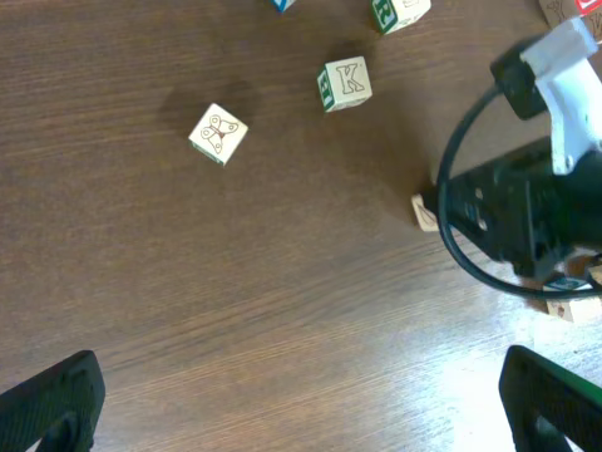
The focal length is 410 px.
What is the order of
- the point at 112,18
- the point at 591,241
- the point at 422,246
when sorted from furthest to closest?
the point at 422,246 > the point at 112,18 > the point at 591,241

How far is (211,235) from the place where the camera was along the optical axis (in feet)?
1.032

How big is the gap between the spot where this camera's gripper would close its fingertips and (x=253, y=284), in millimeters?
231

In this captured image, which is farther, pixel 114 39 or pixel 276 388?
pixel 276 388

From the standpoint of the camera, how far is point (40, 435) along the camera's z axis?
7.5 cm

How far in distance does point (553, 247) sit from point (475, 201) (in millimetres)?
52

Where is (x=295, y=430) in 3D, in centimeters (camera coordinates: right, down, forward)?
(-0.5, 16.8, 33.3)

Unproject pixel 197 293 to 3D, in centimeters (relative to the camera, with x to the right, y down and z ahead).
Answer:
(-8.0, 5.2, 31.4)

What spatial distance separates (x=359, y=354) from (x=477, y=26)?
0.989 feet

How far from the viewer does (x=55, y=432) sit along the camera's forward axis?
0.082 metres

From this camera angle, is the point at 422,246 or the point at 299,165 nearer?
the point at 299,165

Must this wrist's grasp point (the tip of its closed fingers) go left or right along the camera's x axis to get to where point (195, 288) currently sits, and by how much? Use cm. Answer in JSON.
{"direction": "left", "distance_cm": 8.1}

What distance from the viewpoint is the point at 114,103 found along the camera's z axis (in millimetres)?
297

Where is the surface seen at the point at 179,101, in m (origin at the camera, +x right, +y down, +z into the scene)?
(-0.091, -0.094, 0.306)

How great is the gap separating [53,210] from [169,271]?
93 millimetres

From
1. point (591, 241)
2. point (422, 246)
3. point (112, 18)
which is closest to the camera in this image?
point (591, 241)

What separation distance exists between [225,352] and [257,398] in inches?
1.85

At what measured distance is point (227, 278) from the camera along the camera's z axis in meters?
0.318

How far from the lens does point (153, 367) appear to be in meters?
0.309

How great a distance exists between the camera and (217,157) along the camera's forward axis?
0.284 metres

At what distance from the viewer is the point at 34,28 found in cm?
28.5

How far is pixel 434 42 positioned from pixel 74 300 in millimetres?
354

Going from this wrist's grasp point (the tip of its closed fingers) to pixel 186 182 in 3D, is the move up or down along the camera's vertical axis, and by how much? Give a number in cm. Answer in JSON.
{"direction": "up", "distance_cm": 6.7}

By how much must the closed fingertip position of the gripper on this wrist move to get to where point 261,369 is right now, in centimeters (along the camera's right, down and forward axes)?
(-3.2, 8.1, 23.1)

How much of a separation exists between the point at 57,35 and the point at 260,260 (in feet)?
0.713

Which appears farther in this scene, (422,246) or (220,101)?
(422,246)

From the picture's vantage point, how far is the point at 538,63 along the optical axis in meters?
0.213
